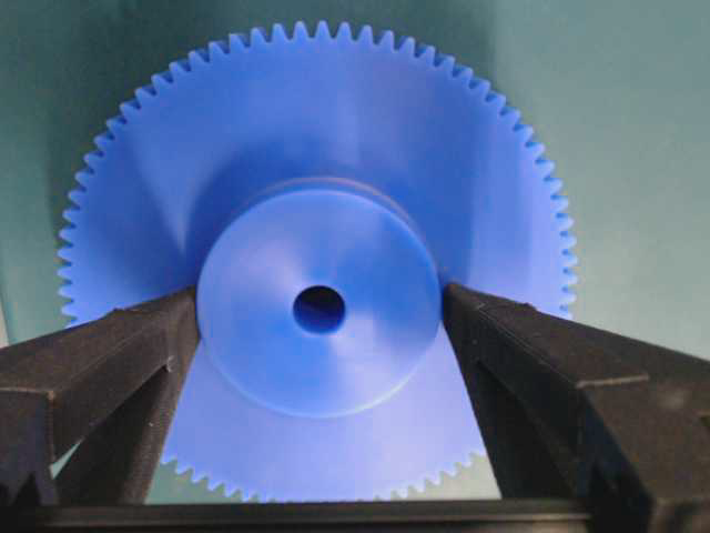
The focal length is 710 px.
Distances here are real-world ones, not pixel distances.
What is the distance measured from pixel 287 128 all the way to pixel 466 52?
5.0 centimetres

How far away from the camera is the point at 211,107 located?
0.520 ft

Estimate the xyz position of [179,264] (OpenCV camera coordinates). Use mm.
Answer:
(-38, 1, 167)

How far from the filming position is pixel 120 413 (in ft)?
0.443

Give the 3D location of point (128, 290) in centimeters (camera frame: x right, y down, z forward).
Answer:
(-5.1, 0.7, 17.0)

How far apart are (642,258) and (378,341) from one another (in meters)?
0.082

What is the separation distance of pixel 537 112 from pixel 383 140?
4.5 centimetres

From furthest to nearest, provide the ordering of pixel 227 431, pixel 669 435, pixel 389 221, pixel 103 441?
pixel 227 431 → pixel 389 221 → pixel 103 441 → pixel 669 435

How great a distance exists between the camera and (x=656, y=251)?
19.2 cm

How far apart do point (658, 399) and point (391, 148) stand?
0.282ft

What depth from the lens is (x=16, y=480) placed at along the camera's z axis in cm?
8.8

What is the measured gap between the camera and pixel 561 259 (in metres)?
0.170

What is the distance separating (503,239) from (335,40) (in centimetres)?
6.0

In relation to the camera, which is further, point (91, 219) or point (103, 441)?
point (91, 219)

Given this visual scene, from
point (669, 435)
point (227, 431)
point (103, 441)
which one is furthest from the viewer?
point (227, 431)

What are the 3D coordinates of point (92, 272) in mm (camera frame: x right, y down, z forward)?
(-60, 3, 170)

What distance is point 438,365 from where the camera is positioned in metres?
0.171

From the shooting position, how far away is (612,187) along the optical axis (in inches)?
7.30

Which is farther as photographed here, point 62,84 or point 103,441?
point 62,84

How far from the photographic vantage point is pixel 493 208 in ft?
0.542

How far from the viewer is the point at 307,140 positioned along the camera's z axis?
0.159 m

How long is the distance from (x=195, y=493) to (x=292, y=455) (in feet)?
0.161
